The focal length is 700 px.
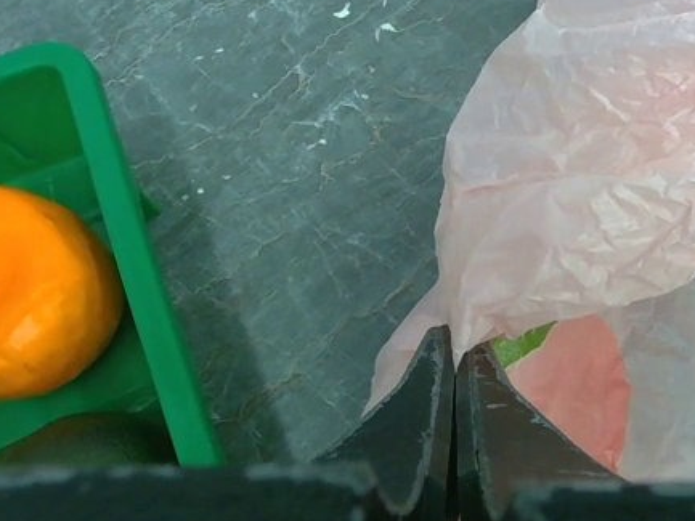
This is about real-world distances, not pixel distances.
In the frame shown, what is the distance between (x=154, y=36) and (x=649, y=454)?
0.307m

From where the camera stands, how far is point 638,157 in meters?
0.117

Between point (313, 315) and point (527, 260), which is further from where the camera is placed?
point (313, 315)

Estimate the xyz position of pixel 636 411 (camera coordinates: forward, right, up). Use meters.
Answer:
(0.191, 0.084, -0.044)

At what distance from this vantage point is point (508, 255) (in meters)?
0.121

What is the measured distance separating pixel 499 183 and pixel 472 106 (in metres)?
0.021

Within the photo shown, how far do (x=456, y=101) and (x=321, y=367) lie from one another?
0.470ft

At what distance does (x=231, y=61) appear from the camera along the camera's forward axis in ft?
1.179

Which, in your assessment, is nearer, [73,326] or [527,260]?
[527,260]

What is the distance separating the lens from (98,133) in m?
0.279

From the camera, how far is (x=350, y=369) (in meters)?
0.299

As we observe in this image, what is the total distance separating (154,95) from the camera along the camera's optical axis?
358 millimetres

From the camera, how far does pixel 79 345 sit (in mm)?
272

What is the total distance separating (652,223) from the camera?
0.367 feet

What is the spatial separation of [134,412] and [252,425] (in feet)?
0.156

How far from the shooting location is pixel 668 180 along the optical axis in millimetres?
111

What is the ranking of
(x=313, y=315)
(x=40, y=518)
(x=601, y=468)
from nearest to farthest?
1. (x=40, y=518)
2. (x=601, y=468)
3. (x=313, y=315)

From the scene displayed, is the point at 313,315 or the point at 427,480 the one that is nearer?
the point at 427,480

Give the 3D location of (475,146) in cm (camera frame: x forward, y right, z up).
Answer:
(13.8, 2.6, 2.3)

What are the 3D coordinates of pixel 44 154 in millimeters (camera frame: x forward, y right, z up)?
(337, -133, 47)

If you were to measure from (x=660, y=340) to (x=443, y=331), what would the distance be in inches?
3.72

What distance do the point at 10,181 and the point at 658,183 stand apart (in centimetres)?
30.9

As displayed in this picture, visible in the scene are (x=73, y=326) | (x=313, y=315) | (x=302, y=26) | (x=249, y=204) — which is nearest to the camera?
(x=73, y=326)
